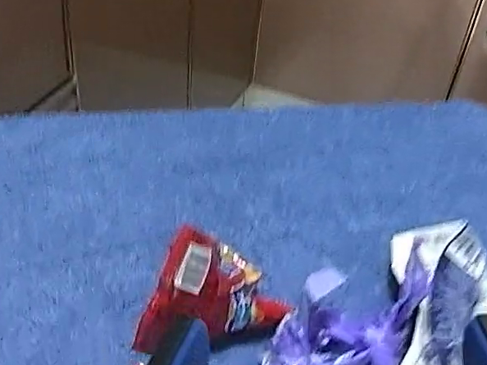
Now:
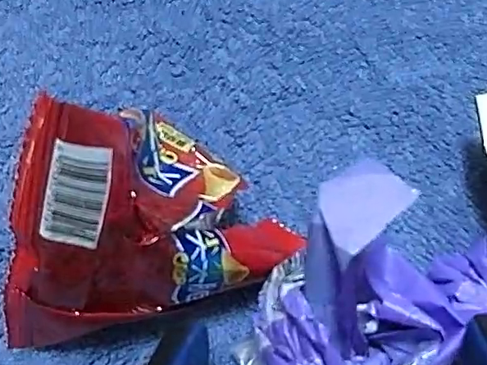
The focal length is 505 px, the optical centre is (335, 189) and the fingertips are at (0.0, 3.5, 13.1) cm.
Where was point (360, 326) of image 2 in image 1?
[320, 339]
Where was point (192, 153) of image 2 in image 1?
[238, 259]
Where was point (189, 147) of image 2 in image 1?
[237, 256]
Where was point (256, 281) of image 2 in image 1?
[269, 324]
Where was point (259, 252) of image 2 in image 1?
[269, 309]
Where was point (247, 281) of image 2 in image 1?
[264, 322]
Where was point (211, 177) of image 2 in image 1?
[248, 271]
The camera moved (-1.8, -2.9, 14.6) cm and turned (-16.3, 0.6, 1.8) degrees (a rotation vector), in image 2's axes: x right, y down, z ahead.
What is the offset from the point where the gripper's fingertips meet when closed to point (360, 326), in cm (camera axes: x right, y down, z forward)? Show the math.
Same point in image 1: (320, 339)
Lens distortion: small
With the camera's turn undone = (320, 339) rotated by (16.3, -0.6, -1.8) degrees = (318, 192)
Parallax in y = 192 - 326 = -134 px
Pixels from centre = 192 - 189 = 3 px
Depth = (focal length · move down - pixels from centre · move ahead) / parallax = (505 · (-2.9) - 3 · 14.6) / (-134) = (-1464.5 - 43.8) / (-134) = -1508.3 / (-134) = 11.3 cm
Right of the camera = (x - centre x) · depth / focal length = (360 - 335) · 11.3 / 505 = 0.6 cm
Down from the camera = (y - centre y) · depth / focal length = (326 - 189) · 11.3 / 505 = 3.1 cm
From the fingertips = (right, down, depth) - fingertips = (0.6, 3.1, 11.3) - (0.0, 3.5, 13.1) = (0.6, -0.4, -1.8) cm
Would the fingertips close on that exact spot? yes
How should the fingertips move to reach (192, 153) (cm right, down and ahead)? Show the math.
Same point in image 1: (238, 259)
Lens distortion: small
With the camera's turn undone = (238, 259) rotated by (16.3, -0.6, -1.8) degrees = (232, 117)
Parallax in x = 232 - 192 = 40 px
Pixels from centre = 232 - 335 = -103 px
Depth = (focal length · move right - pixels from centre · move ahead) / parallax = (505 · (-1.8) - (-103) · 14.6) / 40 = (-909 - (-1503.8)) / 40 = 594.8 / 40 = 14.9 cm
Right of the camera = (x - centre x) · depth / focal length = (192 - 335) · 14.9 / 505 = -4.2 cm
Down from the camera = (y - centre y) · depth / focal length = (153 - 189) · 14.9 / 505 = -1.1 cm
From the fingertips = (right, down, depth) - fingertips = (-4.2, -1.1, 14.9) - (0.0, 3.5, 13.1) = (-4.2, -4.6, 1.8) cm
Would the fingertips close on that exact spot? no
